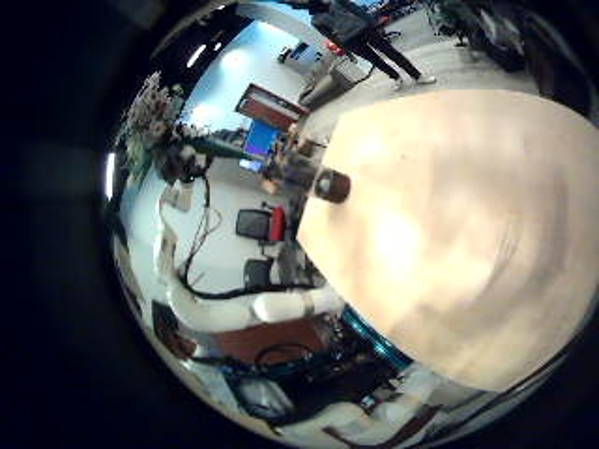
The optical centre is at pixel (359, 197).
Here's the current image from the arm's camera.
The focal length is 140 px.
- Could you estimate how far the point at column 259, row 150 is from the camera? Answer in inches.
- 60.1 inches, roughly.
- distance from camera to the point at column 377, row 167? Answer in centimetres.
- 45.5 centimetres, roughly.
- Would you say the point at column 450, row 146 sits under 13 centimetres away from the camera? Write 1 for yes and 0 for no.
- 0
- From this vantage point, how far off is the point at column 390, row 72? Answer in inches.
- I'd estimate 52.0 inches.
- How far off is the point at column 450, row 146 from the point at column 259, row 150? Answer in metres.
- Somewhere around 2.020 metres.
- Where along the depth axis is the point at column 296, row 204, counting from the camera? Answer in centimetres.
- Approximately 251.5 centimetres.
